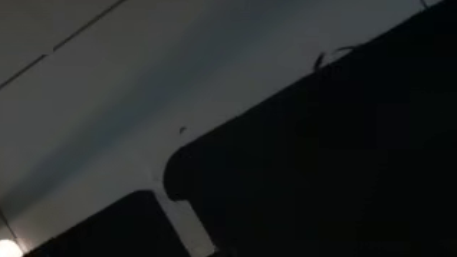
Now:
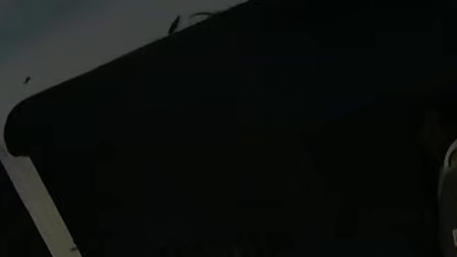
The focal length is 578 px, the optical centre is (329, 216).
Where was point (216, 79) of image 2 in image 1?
[360, 112]
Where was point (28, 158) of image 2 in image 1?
[186, 202]
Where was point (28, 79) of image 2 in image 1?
[182, 129]
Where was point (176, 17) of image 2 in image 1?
[320, 54]
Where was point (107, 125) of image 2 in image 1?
[257, 166]
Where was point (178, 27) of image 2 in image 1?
[323, 63]
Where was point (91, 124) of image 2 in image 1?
[242, 166]
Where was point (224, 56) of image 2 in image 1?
[368, 88]
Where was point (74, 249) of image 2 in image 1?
out of view
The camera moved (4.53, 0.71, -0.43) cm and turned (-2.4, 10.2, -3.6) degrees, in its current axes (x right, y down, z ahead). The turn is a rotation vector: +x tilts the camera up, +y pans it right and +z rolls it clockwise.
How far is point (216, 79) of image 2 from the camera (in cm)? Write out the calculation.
Match in image 1: (360, 112)
Lens distortion: small
With the camera's turn undone = (360, 112) rotated by (2.4, -10.2, 3.6) degrees = (264, 85)
Disparity in x = 264 - 216 = 48 px
Pixels from centre = 264 - 329 = -65 px
Depth = (focal length * move right - pixels from centre * move ahead) / disparity = (578 * 4.53 - (-65) * (-0.43)) / 48 = (2618.34 - 27.95) / 48 = 2590.39 / 48 = 54.0 cm
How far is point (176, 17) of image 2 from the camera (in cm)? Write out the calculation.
Match in image 1: (320, 54)
Lens distortion: small
With the camera's turn undone = (320, 54) rotated by (2.4, -10.2, 3.6) degrees = (226, 21)
Disparity in x = 226 - 176 = 50 px
Pixels from centre = 226 - 329 = -103 px
Depth = (focal length * move right - pixels from centre * move ahead) / disparity = (578 * 4.53 - (-103) * (-0.43)) / 50 = (2618.34 - 44.29) / 50 = 2574.05 / 50 = 51.5 cm
